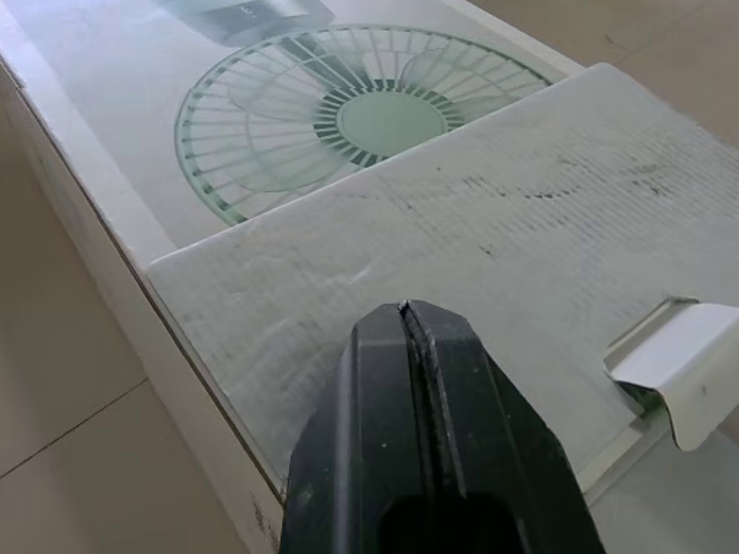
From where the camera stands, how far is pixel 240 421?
9.4 centimetres

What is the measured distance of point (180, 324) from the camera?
106 millimetres

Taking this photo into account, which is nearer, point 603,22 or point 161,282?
point 161,282

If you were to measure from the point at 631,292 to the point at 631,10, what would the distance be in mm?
409

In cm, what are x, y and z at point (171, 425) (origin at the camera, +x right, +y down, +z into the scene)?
(-6.3, 4.8, 18.0)

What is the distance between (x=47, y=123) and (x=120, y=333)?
8.0cm

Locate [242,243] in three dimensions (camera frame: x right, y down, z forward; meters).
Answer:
(-0.027, -0.007, 0.119)

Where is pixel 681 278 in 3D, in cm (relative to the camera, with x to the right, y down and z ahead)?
(7.0, 0.0, 12.7)

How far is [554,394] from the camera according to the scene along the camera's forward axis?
104 mm

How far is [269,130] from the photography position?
152 mm

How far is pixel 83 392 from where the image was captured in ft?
0.61

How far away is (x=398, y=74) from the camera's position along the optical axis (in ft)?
0.58

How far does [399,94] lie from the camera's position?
0.557 ft

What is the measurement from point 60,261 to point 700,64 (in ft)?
1.36

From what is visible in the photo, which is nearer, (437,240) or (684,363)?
(684,363)

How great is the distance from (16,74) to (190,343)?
11.2cm

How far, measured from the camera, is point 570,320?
116 millimetres

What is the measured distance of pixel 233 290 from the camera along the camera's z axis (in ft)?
0.36

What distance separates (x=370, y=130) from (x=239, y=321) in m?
0.07

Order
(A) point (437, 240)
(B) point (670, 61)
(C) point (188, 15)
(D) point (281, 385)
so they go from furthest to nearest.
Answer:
(B) point (670, 61), (C) point (188, 15), (A) point (437, 240), (D) point (281, 385)

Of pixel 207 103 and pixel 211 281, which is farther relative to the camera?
pixel 207 103

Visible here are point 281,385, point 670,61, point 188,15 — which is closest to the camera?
point 281,385

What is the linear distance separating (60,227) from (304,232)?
15.8 cm
